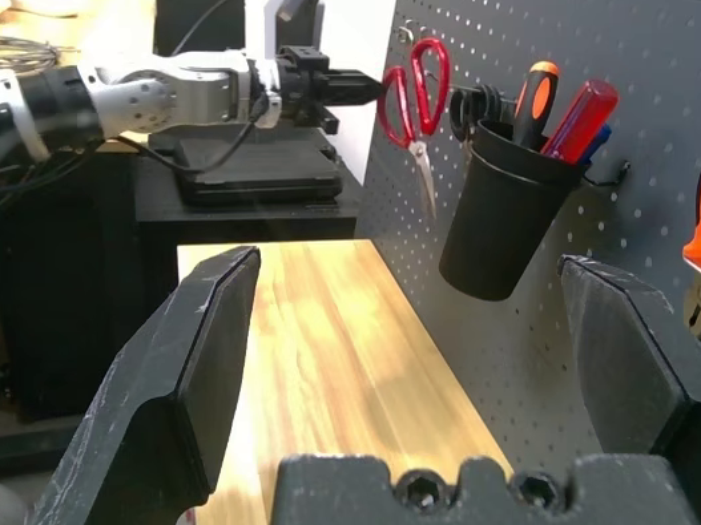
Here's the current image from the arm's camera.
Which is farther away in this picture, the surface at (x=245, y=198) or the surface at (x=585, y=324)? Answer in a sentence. Of the surface at (x=245, y=198) and the surface at (x=585, y=324), the more remote from the camera is the surface at (x=245, y=198).
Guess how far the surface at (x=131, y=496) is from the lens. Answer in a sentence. The estimated depth of the surface at (x=131, y=496) from the camera is 2.9 inches.
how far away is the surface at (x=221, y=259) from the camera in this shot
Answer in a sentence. The range from the camera to the surface at (x=221, y=259) is 4.3 inches.
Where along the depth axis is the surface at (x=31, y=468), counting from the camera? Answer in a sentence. The camera sees the surface at (x=31, y=468) at a depth of 40.3 inches.
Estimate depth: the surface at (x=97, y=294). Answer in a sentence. The surface at (x=97, y=294) is at a depth of 39.0 inches.
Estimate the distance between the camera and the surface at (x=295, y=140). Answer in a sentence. Measured from the camera, the surface at (x=295, y=140) is 51.0 inches away.
